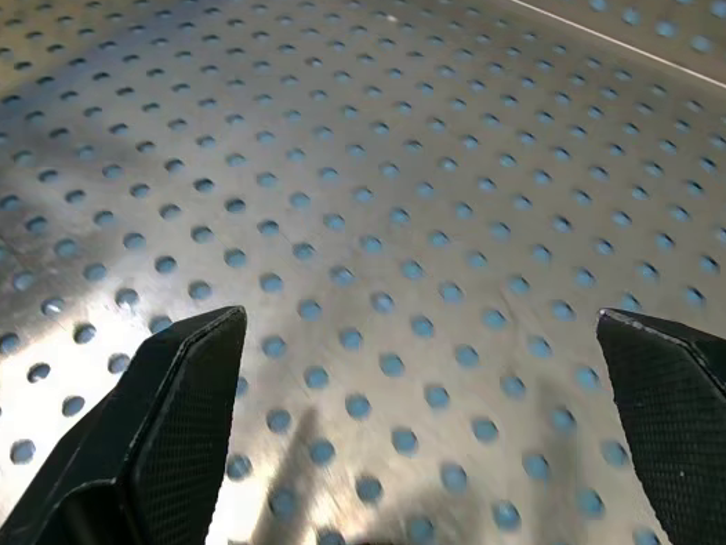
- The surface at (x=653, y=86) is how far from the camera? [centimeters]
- Close to 22.0 centimeters.
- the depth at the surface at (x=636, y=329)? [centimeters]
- The depth is 8.9 centimeters.
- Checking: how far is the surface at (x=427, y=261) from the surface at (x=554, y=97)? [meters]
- ~0.097 meters
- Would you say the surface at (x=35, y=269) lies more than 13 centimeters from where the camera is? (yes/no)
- Yes.
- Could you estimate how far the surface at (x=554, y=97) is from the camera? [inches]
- Estimated at 8.5 inches.
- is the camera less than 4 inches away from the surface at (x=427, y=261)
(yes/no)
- No.
